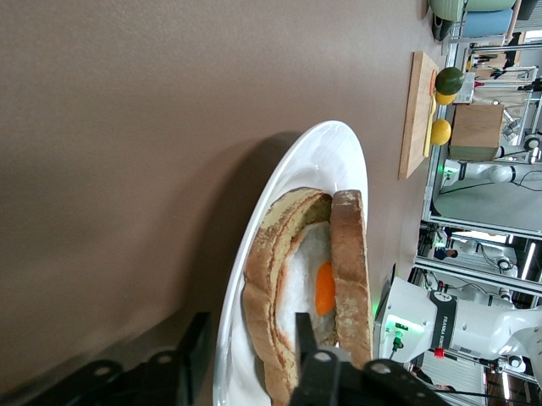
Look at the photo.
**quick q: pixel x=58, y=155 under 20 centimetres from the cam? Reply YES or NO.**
YES

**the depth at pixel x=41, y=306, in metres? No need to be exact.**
roughly 0.10 metres

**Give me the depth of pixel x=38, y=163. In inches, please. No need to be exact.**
roughly 4 inches

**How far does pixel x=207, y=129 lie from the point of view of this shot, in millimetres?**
roughly 151 millimetres

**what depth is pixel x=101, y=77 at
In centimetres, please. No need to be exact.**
roughly 10 centimetres

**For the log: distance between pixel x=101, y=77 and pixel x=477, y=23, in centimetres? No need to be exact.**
roughly 107 centimetres

